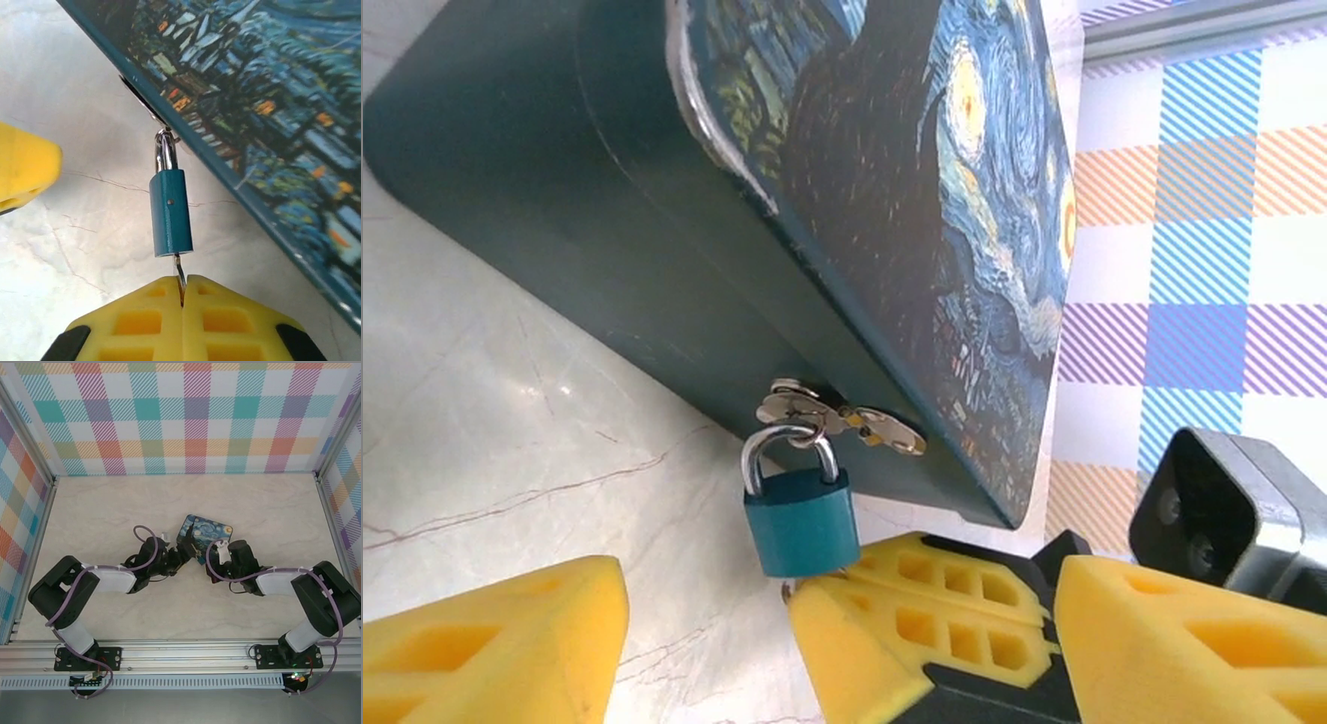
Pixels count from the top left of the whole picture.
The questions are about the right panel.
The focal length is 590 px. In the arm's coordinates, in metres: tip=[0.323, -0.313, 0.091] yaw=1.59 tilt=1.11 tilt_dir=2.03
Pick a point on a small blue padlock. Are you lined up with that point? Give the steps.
Small blue padlock: pixel (798, 519)
Where the gripper would land if it went straight down: (551, 519)
Error right in the picture ~ 0.030 m
Error up in the picture ~ -0.003 m
Picture right, in the arm's axes = (cos(yaw), sin(yaw)) = (cos(1.59), sin(1.59)) = (-0.019, 1.000)
Picture up, in the arm's axes = (-sin(yaw), cos(yaw)) = (-1.000, -0.019)
Move = error right * picture right + error up * picture up = 0.030 * (-0.019, 1.000) + (-0.003) * (-1.000, -0.019) = (0.002, 0.030) m
Goal = tip + move = (0.323, -0.313) + (0.002, 0.030) = (0.325, -0.283) m
Distance to move = sqrt(0.002**2 + 0.030**2) = 0.030 m
Lined up (within 0.02 m)? 0.030 >= 0.02, so no
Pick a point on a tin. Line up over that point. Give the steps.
Tin: pixel (861, 196)
Where the gripper would land if it went straight down: (551, 519)
Error right in the picture ~ -0.004 m
Error up in the picture ~ 0.059 m
Picture right, in the arm's axes = (cos(yaw), sin(yaw)) = (cos(1.59), sin(1.59)) = (-0.019, 1.000)
Picture up, in the arm's axes = (-sin(yaw), cos(yaw)) = (-1.000, -0.019)
Move = error right * picture right + error up * picture up = -0.004 * (-0.019, 1.000) + 0.059 * (-1.000, -0.019) = (-0.059, -0.005) m
Goal = tip + move = (0.323, -0.313) + (-0.059, -0.005) = (0.264, -0.318) m
Distance to move = sqrt((-0.059)**2 + (-0.005)**2) = 0.059 m
Lined up to begin with (within 0.02 m)? 0.059 >= 0.02, so no
